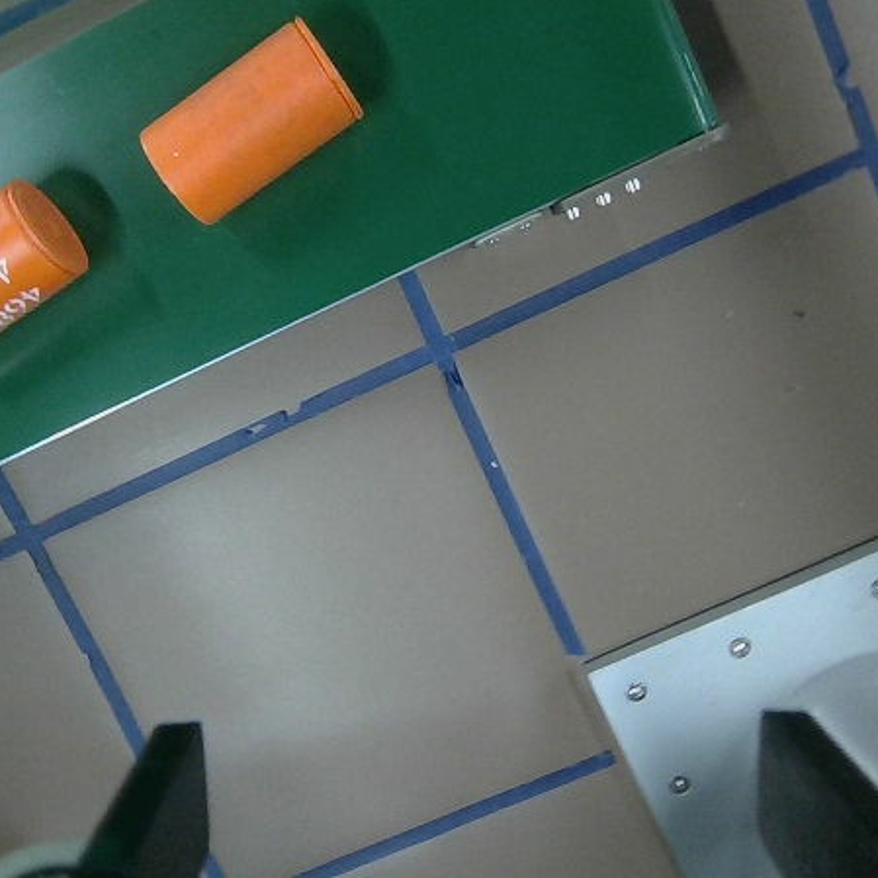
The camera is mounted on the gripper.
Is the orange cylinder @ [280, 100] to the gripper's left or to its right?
left
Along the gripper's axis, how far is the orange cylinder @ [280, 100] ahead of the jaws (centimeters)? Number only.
21.6
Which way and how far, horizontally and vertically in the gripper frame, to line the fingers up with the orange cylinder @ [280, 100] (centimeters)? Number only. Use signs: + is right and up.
-6.3, 15.6
